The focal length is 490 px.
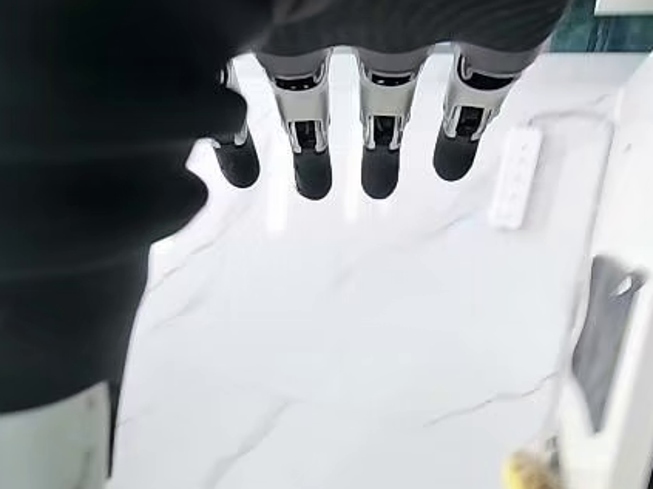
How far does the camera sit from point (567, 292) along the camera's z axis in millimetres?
1065

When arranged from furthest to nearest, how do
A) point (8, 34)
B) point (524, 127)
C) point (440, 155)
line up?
1. point (524, 127)
2. point (440, 155)
3. point (8, 34)

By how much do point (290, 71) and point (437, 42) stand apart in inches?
2.23

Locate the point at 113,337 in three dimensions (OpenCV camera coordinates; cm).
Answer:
(-2.9, 1.3, 6.6)

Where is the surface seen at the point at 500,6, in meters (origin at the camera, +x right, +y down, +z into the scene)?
(0.024, -0.033, 0.067)

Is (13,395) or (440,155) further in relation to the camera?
(440,155)

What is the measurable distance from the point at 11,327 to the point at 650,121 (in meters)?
0.863

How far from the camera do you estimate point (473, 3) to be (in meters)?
0.069

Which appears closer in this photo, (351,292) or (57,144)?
(57,144)

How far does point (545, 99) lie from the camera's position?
1.039 metres

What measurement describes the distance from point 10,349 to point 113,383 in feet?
0.073

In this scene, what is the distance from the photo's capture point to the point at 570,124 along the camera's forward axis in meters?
1.025

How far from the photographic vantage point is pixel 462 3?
69mm

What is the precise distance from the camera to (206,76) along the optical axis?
0.063m

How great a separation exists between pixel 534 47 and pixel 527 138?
105.9 centimetres

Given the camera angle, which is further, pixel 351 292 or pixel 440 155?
pixel 351 292

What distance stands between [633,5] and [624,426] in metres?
0.648

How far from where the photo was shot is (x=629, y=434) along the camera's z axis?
56.8 centimetres

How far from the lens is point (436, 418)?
121.4 centimetres

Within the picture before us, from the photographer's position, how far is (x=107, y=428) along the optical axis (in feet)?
0.220

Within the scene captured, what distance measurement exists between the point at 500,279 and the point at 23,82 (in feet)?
3.813

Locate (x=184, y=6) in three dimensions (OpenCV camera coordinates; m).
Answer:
(-0.016, -0.026, 0.055)

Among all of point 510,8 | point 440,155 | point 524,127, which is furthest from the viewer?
point 524,127
